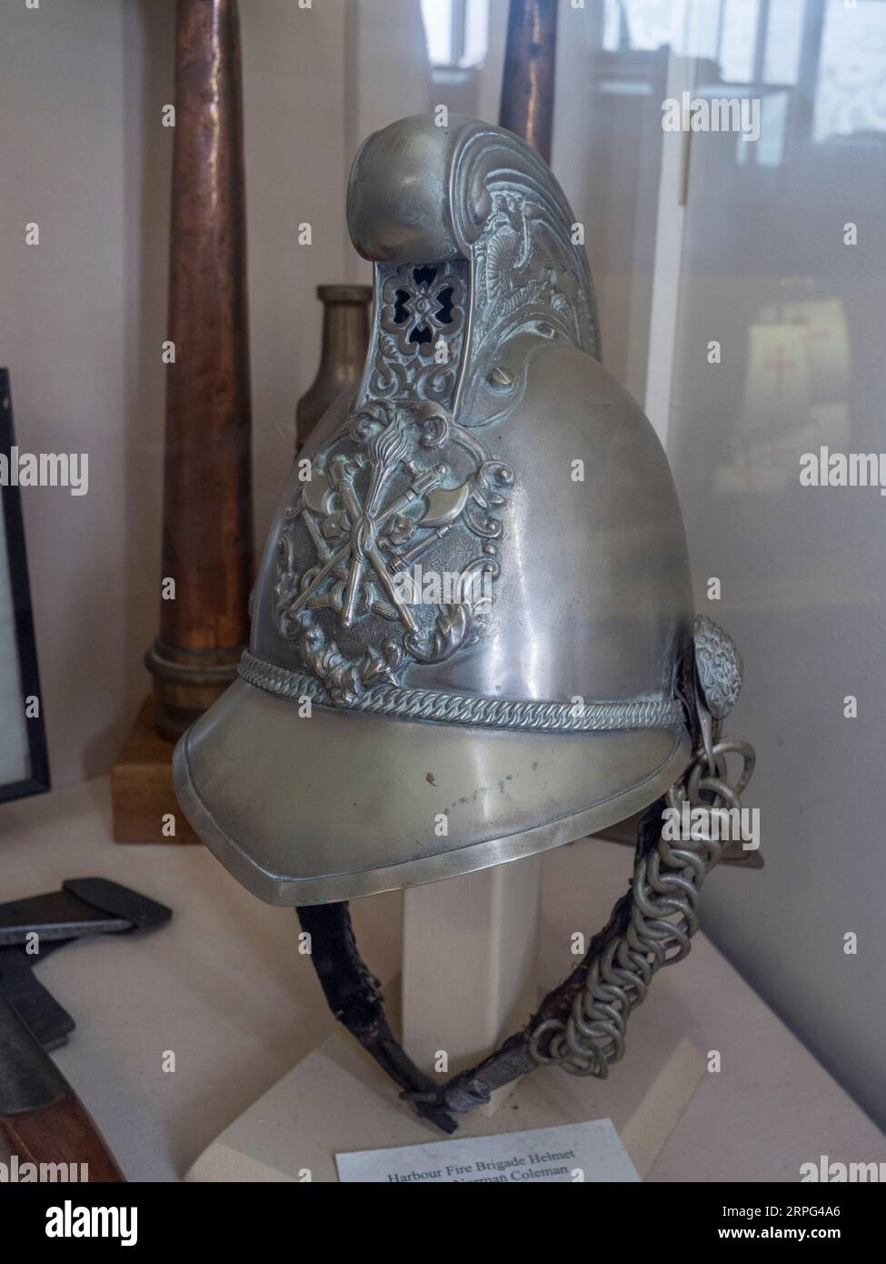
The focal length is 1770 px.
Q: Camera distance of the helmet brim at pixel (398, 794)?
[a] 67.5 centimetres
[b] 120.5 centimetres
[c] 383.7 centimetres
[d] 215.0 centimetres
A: [a] 67.5 centimetres
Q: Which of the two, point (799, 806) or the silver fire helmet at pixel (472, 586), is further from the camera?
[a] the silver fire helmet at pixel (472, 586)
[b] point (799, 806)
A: [b] point (799, 806)
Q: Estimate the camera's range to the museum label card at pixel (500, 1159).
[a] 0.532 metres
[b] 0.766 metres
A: [b] 0.766 metres
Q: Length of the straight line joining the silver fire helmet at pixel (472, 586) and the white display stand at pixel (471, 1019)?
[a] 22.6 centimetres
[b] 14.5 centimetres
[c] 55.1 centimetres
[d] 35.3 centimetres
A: [a] 22.6 centimetres
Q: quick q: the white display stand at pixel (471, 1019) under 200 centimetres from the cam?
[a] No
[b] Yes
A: [b] Yes
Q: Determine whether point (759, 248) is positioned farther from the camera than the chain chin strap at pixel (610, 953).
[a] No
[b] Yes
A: [b] Yes
